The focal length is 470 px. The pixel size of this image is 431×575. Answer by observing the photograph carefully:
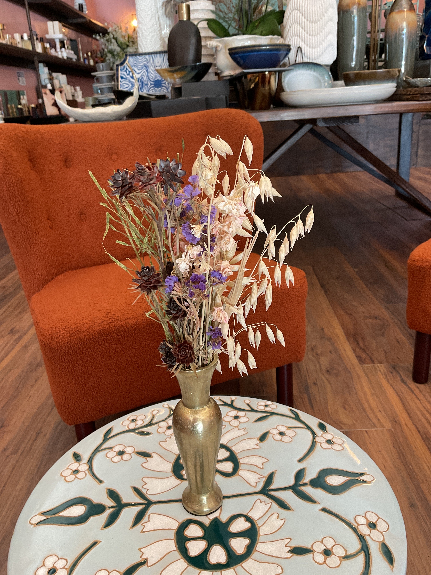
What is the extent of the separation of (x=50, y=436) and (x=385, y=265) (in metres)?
1.78

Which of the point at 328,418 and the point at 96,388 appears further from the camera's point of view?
the point at 328,418

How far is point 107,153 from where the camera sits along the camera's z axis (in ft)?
4.40

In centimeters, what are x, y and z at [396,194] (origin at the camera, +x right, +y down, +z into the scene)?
(143, -74, 369)

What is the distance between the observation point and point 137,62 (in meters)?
2.34

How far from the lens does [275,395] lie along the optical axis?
54.2 inches

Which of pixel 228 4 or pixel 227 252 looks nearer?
pixel 227 252

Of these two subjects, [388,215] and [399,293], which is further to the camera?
[388,215]

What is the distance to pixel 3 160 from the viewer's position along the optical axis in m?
1.09

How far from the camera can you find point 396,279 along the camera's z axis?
218cm

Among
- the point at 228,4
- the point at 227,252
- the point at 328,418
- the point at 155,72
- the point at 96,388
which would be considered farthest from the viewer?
the point at 228,4

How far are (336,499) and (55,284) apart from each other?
0.88 meters

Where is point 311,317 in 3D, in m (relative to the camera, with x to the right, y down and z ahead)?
(0.38, 0.12, 1.85)

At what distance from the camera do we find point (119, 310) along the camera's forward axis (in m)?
1.01

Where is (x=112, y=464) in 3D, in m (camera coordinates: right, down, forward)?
(-0.15, 0.25, 0.67)

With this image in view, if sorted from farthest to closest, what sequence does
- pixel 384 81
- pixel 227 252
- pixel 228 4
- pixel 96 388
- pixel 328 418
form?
pixel 228 4 > pixel 384 81 > pixel 328 418 > pixel 96 388 > pixel 227 252

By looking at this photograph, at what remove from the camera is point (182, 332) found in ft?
1.63

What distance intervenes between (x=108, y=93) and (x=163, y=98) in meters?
0.84

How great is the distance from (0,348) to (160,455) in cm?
132

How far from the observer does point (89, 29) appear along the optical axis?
6.56 m

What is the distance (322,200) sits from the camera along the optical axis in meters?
3.68

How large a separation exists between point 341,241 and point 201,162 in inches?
97.6

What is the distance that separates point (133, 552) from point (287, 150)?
4.52 metres
